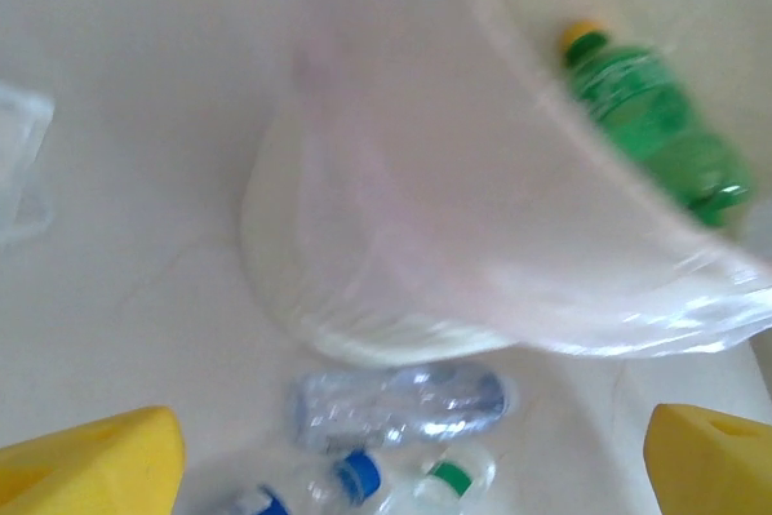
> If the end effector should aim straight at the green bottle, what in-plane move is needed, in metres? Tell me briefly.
Shift 0.123 m right and 0.025 m up.
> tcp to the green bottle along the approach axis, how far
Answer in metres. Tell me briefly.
About 0.220 m, forward only.
